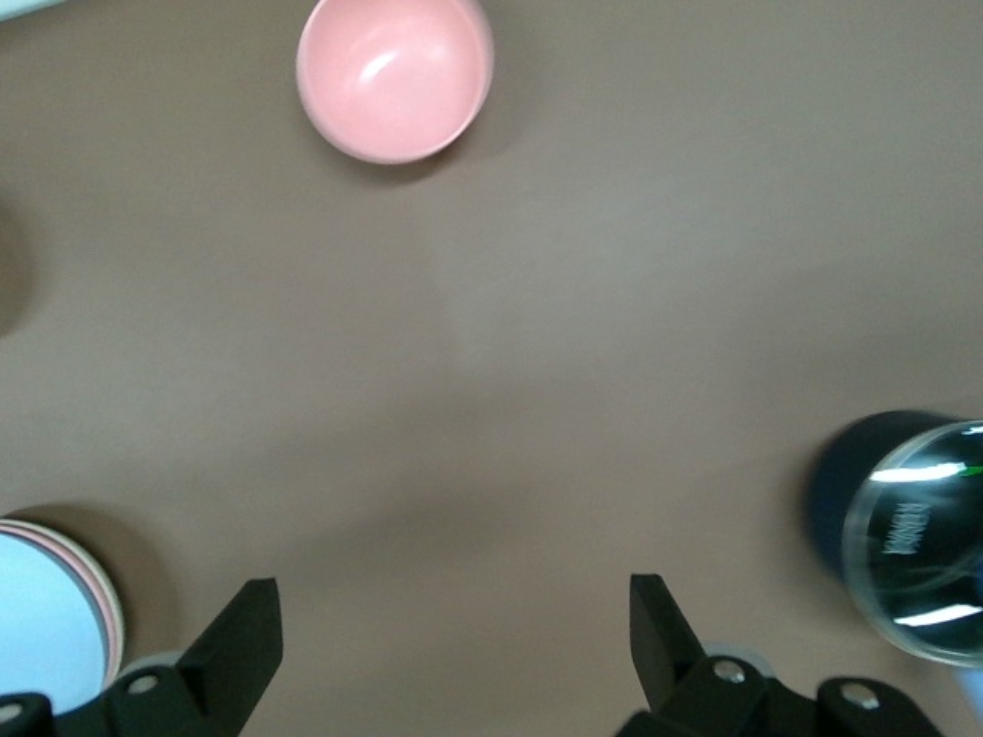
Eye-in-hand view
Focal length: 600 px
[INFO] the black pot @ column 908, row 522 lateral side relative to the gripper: Right.
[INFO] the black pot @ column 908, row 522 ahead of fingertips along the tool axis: 22 centimetres.
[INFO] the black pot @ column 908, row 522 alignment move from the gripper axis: Right: 29 centimetres / down: 7 centimetres.
